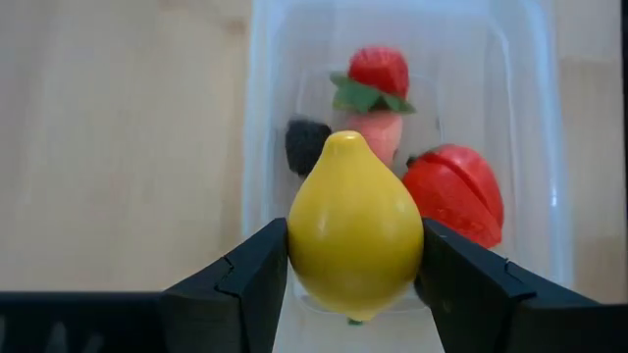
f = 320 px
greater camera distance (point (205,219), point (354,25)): point (354,25)
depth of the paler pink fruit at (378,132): 146 mm
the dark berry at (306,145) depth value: 158 mm
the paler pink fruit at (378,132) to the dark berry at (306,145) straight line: 36 mm
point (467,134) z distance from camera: 193 mm
